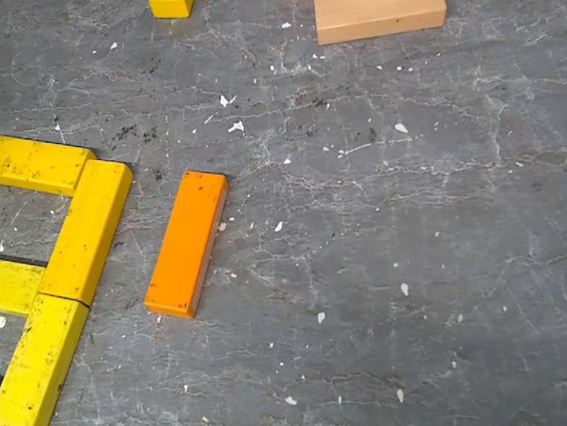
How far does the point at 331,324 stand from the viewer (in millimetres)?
273

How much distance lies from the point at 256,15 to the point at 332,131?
0.121 m

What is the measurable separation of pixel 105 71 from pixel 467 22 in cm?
27.1

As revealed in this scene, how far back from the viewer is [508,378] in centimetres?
24.7

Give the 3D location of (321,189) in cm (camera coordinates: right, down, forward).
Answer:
(2.4, -1.2, 31.4)

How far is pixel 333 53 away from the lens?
14.38 inches

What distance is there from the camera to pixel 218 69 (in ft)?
1.225

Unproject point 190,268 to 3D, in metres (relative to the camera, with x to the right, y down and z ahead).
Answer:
(-0.056, 0.032, 0.287)

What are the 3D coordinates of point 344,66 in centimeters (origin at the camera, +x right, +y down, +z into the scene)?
(4.3, -9.5, 35.8)

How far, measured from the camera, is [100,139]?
36.0 centimetres

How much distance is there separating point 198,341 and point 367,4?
0.248 m

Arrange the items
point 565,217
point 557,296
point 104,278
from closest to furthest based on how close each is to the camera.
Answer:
1. point 557,296
2. point 565,217
3. point 104,278

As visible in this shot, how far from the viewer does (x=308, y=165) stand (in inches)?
12.74

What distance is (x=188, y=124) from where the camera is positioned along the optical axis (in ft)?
1.163

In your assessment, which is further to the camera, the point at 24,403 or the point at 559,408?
the point at 24,403

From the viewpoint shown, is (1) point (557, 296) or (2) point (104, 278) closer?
(1) point (557, 296)

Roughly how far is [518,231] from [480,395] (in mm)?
94

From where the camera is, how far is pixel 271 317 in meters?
0.280

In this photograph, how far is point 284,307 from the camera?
28.2 centimetres

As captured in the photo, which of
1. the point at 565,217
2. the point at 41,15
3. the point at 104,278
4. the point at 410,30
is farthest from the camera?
the point at 41,15

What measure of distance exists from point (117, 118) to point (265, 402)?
0.223m

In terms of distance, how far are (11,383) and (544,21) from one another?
0.406m
